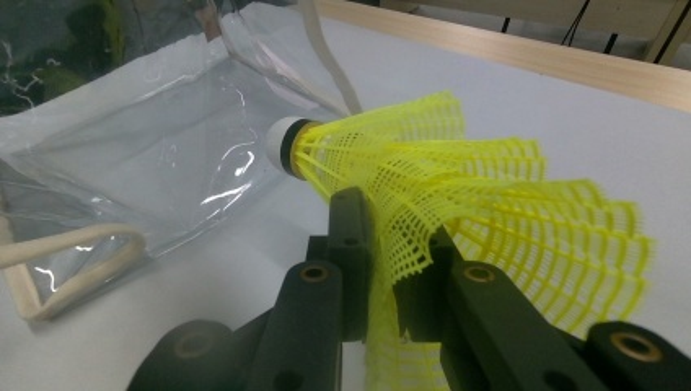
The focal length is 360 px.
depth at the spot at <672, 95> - 11.5 inches
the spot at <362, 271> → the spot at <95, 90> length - 16.6 inches
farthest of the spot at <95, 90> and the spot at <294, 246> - the spot at <95, 90>
